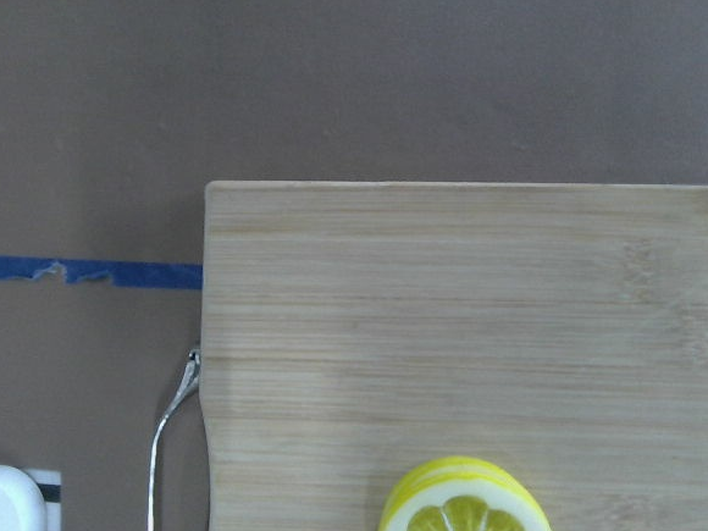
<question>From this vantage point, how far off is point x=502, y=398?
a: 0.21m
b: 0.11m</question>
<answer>a</answer>
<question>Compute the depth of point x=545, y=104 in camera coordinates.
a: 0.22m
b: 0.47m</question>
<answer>a</answer>
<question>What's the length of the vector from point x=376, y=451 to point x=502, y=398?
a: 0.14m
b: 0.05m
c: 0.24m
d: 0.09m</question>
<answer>b</answer>
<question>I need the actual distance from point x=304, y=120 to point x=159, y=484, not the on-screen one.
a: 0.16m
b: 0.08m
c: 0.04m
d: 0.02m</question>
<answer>a</answer>
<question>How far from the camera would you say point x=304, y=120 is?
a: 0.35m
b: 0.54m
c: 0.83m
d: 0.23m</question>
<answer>d</answer>
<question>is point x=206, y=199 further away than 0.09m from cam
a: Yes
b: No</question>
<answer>a</answer>
